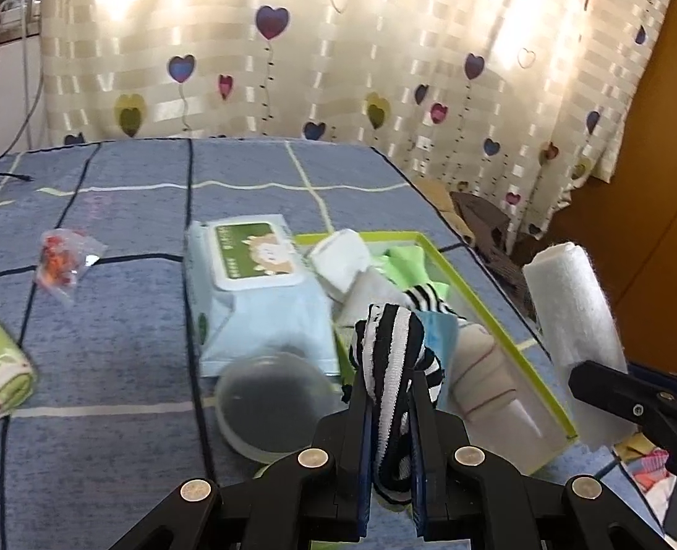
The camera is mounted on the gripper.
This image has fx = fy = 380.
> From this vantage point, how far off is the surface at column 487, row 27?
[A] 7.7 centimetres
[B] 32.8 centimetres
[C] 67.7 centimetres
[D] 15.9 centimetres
C
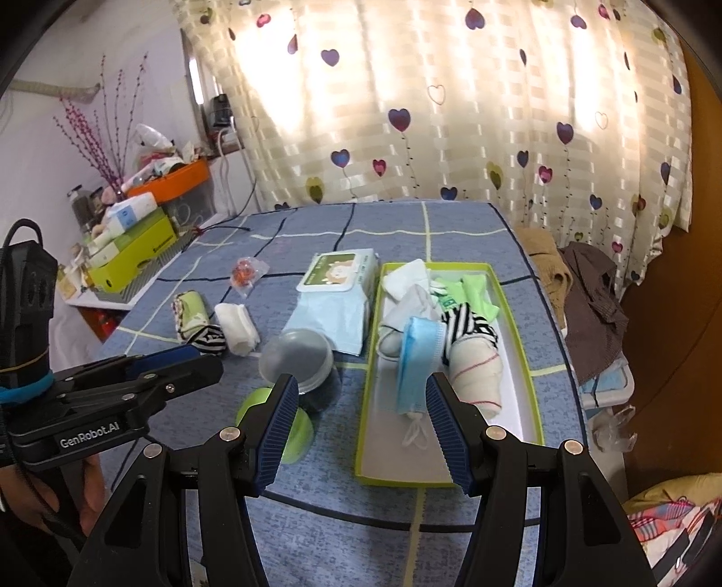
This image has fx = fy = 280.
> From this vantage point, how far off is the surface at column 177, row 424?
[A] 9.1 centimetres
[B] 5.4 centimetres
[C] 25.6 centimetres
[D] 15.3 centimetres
C
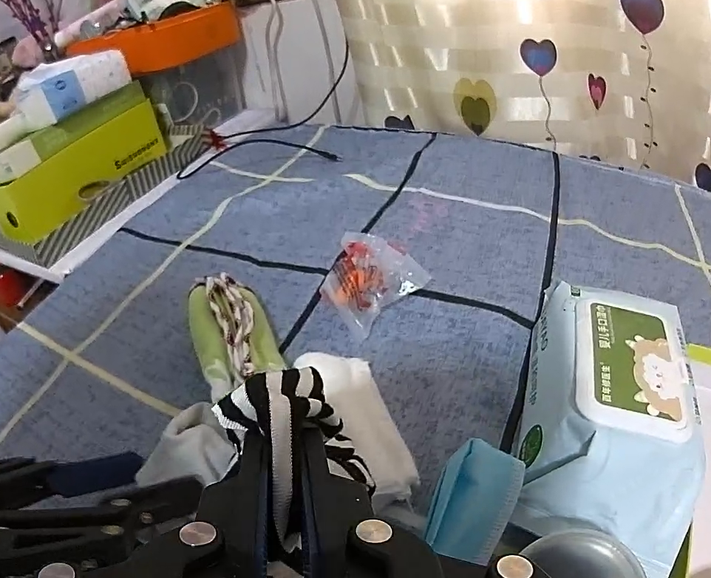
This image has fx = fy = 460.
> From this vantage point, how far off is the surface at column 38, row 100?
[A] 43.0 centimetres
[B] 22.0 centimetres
A
